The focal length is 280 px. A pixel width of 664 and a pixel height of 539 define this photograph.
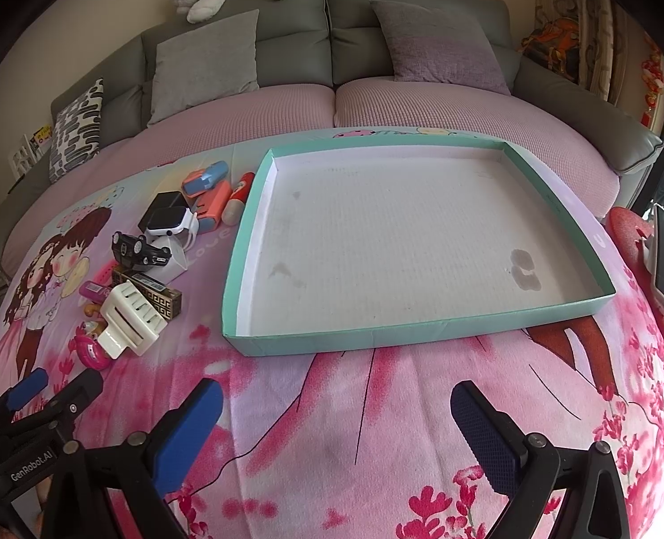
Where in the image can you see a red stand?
(626, 231)

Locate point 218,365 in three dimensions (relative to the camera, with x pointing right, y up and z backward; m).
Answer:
(-0.076, -0.062, -0.163)

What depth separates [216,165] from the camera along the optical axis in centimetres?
29.8

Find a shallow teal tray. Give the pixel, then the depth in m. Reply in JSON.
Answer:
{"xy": [240, 272], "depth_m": 0.191}

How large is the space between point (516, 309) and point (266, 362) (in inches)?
7.00

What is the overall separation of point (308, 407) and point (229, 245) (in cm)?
16.1

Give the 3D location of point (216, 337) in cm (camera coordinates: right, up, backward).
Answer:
(-8.2, -4.6, -17.8)

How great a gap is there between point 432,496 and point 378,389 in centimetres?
7.2

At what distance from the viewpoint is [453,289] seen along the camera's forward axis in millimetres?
181

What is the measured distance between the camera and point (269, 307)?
0.19 metres

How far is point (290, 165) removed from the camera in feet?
0.99

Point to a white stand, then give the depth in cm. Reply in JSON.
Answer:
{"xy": [172, 266], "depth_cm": 21.2}

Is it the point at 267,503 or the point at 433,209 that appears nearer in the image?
the point at 267,503

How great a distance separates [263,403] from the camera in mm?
145

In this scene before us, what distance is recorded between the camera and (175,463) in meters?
0.06

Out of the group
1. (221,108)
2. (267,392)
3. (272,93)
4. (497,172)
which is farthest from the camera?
(272,93)

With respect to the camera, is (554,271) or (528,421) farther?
(554,271)

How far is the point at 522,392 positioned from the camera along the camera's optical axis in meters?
0.13

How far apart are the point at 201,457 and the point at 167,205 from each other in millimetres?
253

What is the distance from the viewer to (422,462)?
11.3 cm
